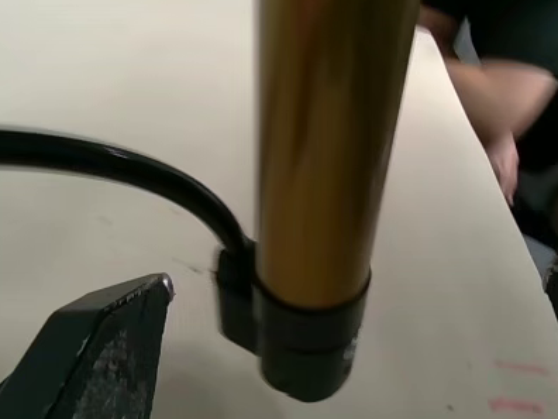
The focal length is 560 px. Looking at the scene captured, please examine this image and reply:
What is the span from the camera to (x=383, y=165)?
0.091m

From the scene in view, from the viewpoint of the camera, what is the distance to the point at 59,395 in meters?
0.062

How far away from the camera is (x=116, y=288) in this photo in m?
0.092

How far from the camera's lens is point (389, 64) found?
0.259 ft

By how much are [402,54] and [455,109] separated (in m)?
0.390

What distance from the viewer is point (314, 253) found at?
93mm

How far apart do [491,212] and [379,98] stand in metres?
0.249

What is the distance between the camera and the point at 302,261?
0.095 metres

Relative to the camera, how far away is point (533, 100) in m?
0.833

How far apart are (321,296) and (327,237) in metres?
0.015

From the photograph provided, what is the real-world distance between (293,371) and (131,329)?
0.043 m

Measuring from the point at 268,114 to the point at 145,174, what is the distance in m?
0.035

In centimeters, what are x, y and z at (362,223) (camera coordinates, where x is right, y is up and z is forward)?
(1.4, -0.2, 9.3)

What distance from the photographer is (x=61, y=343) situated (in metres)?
0.070

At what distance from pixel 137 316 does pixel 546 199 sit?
0.959 m

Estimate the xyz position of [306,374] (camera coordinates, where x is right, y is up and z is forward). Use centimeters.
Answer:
(0.6, -3.5, 11.5)

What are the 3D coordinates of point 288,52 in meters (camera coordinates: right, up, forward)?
(0.001, 0.022, 0.078)

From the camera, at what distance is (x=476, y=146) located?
1.258 feet
